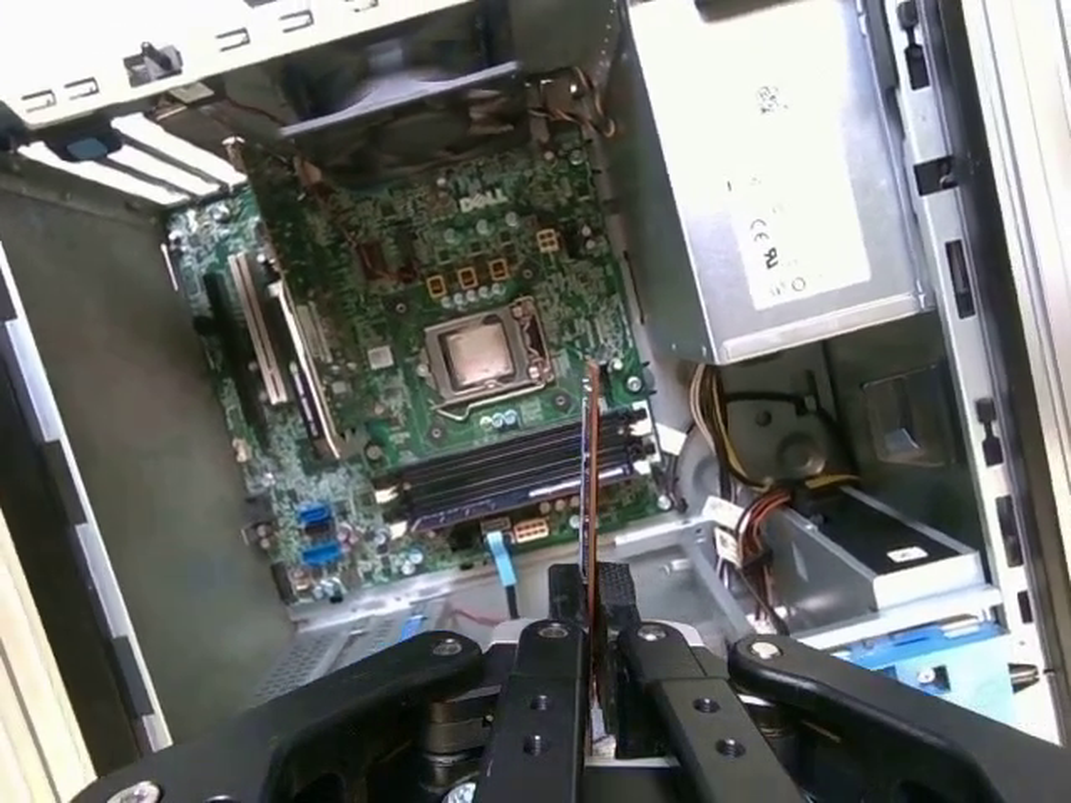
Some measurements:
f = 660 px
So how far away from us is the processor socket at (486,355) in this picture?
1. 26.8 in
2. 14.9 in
2. 14.9 in

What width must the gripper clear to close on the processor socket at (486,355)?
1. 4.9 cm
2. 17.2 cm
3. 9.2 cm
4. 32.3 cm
1. 4.9 cm

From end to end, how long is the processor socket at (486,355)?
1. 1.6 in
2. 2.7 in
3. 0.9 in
2. 2.7 in

